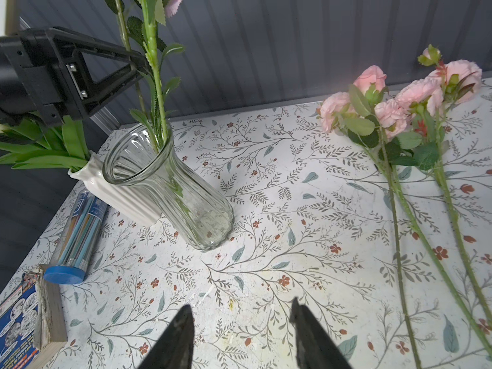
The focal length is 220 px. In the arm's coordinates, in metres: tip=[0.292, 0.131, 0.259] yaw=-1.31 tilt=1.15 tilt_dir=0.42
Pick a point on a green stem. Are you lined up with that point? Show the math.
Green stem: pixel (476, 329)
Going straight down, the gripper lands at: (310, 355)
Gap right in the image: about 0.181 m
Gap up in the image: about 0.020 m
Image right, in the arm's axes = (cos(yaw), sin(yaw)) = (cos(-1.31), sin(-1.31)) = (0.258, -0.966)
Image up, in the arm's axes = (-sin(yaw), cos(yaw)) = (0.966, 0.258)
Move = gap right * image right + gap up * image up = 0.181 * (0.258, -0.966) + 0.020 * (0.966, 0.258) = (0.066, -0.170) m
Target = tip + move = (0.292, 0.131) + (0.066, -0.170) = (0.358, -0.039) m
Length of the move = sqrt(0.066^2 + (-0.170)^2) = 0.182 m
Lined up (within 0.02 m)? 0.182 >= 0.02, so no
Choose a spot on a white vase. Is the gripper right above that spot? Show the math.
White vase: pixel (128, 199)
Going straight down, the gripper lands at: (310, 355)
Gap right in the image: about -0.296 m
Gap up in the image: about 0.227 m
Image right, in the arm's axes = (cos(yaw), sin(yaw)) = (cos(-1.31), sin(-1.31)) = (0.258, -0.966)
Image up, in the arm's axes = (-sin(yaw), cos(yaw)) = (0.966, 0.258)
Move = gap right * image right + gap up * image up = -0.296 * (0.258, -0.966) + 0.227 * (0.966, 0.258) = (0.143, 0.345) m
Target = tip + move = (0.292, 0.131) + (0.143, 0.345) = (0.435, 0.476) m
Length of the move = sqrt(0.143^2 + 0.345^2) = 0.373 m
Lined up (within 0.02 m)? 0.373 >= 0.02, so no
